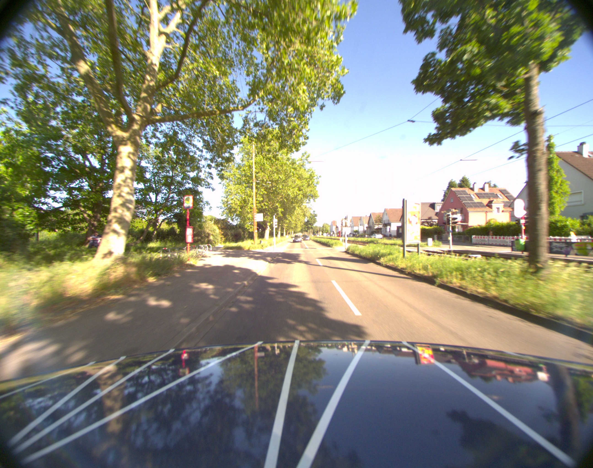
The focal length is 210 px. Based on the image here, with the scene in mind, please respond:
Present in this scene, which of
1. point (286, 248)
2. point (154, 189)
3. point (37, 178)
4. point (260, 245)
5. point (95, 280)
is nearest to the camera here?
point (95, 280)

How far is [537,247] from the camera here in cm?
453

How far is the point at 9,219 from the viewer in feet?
26.3

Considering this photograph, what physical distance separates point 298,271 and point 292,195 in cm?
1803

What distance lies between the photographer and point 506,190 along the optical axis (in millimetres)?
41020

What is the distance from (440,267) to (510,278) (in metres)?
2.66

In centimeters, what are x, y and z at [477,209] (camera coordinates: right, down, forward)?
(3227, -473, 3734)

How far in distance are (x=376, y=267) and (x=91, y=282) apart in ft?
33.8

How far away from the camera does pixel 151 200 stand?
668 inches

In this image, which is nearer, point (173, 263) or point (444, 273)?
point (444, 273)

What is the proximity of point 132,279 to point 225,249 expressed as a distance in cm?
1428

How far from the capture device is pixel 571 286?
420 centimetres

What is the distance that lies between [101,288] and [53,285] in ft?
2.34

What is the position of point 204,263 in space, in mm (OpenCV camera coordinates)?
(-4906, 1455, 10992)

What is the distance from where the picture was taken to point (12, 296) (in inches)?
143

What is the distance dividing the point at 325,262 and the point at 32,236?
13.6m

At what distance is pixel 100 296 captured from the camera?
15.4ft

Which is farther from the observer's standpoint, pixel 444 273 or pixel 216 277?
pixel 216 277

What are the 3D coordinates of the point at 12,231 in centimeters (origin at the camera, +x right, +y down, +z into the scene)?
(-1061, -19, 773)

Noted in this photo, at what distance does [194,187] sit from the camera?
18693mm

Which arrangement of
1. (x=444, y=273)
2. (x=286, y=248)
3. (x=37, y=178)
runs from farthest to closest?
(x=286, y=248), (x=37, y=178), (x=444, y=273)

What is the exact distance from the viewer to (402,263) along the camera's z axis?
9.16m

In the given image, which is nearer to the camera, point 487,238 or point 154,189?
point 154,189
